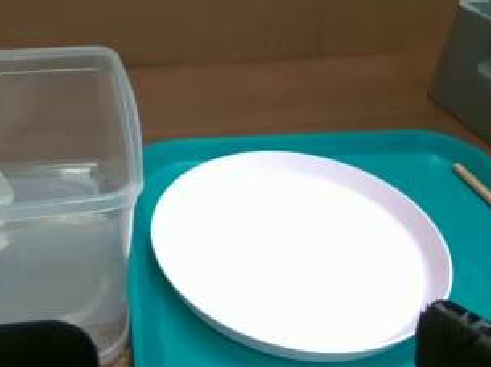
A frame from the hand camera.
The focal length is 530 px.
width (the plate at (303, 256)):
181 mm
